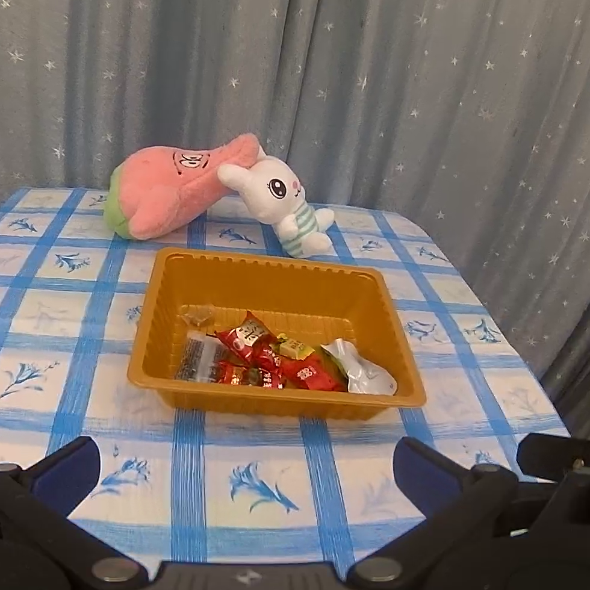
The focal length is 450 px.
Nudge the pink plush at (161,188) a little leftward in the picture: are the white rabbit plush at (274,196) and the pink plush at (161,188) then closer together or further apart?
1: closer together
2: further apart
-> 2
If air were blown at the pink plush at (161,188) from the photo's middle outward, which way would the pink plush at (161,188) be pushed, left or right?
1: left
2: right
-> 1
